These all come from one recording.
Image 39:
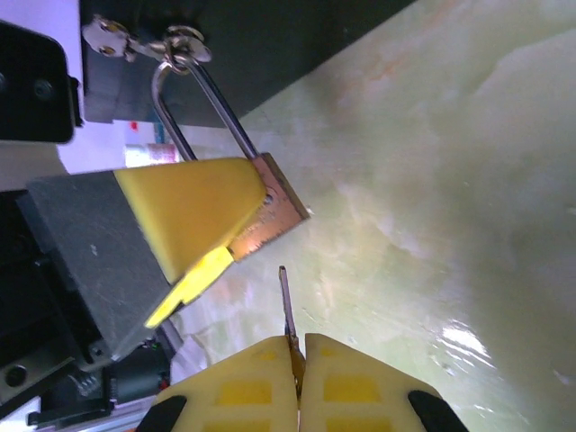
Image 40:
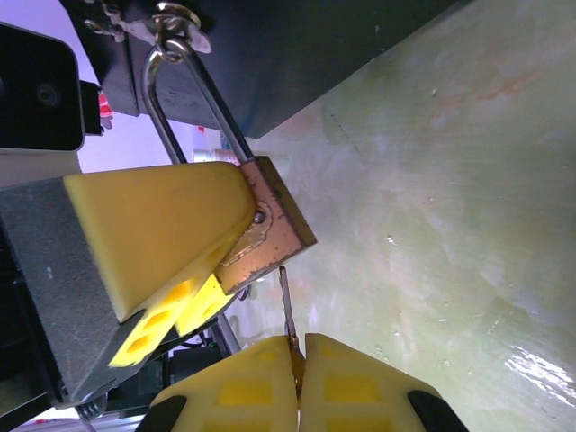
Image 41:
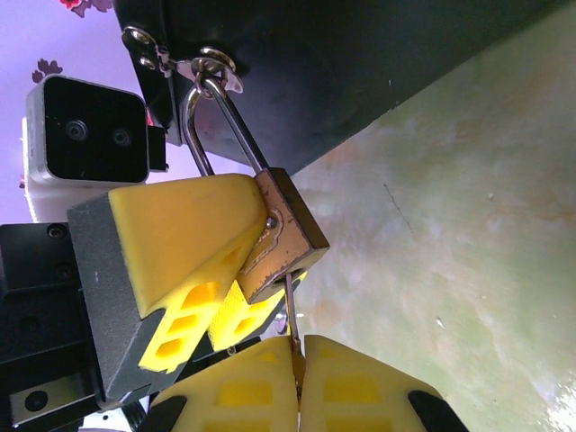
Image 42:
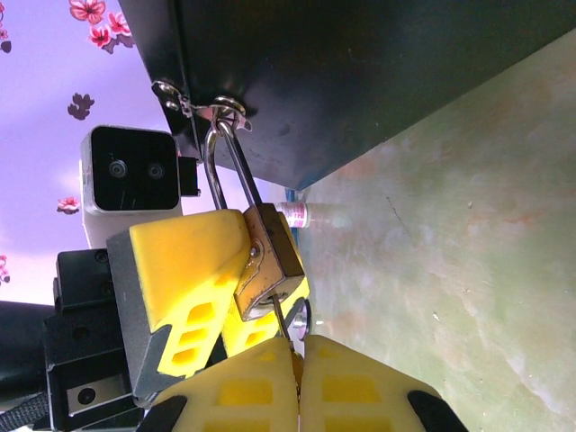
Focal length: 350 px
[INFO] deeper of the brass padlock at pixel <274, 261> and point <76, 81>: point <76, 81>
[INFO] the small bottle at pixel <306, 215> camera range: 16.1 in
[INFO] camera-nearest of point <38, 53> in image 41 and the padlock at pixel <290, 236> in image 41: the padlock at pixel <290, 236> in image 41
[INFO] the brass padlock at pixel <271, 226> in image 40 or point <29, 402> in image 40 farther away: point <29, 402> in image 40
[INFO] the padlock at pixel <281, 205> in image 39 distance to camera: 4.3 in
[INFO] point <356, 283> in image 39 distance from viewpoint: 5.1 in
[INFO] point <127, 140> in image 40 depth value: 27.8 in
